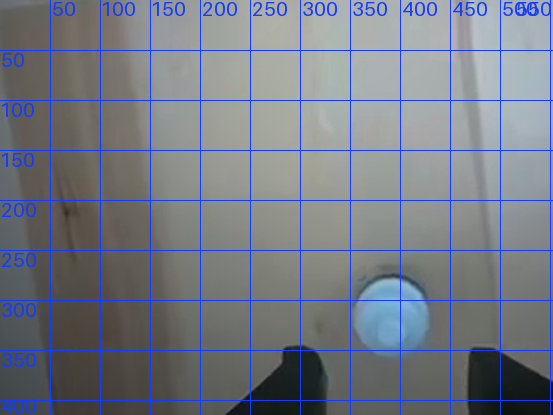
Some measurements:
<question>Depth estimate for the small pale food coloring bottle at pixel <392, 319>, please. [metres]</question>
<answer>0.142</answer>
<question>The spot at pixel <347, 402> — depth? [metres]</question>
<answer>0.181</answer>
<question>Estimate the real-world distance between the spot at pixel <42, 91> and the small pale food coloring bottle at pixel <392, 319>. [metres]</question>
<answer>0.122</answer>
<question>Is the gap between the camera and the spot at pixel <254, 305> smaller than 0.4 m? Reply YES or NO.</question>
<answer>YES</answer>
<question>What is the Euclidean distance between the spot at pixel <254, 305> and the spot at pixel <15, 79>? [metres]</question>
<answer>0.096</answer>
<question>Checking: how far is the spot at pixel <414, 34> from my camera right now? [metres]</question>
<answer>0.177</answer>
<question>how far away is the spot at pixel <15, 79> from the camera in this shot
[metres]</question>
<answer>0.196</answer>
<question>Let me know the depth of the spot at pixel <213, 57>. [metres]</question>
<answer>0.186</answer>
